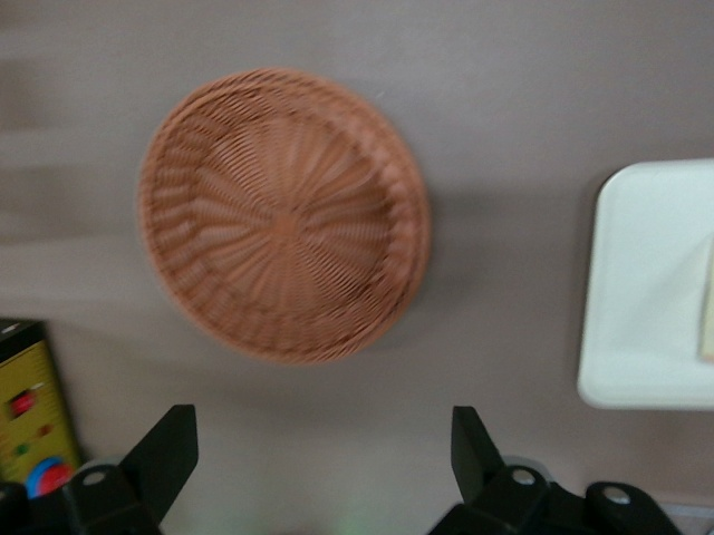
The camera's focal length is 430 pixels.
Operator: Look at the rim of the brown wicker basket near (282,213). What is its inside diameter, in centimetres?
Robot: 27.4
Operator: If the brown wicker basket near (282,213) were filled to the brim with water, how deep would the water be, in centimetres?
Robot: 4.6
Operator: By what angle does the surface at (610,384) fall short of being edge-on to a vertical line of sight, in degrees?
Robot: 82
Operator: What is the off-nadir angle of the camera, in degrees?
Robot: 21
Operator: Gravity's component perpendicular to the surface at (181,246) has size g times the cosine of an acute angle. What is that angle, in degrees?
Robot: 52
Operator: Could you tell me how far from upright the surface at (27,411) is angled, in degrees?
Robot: 3
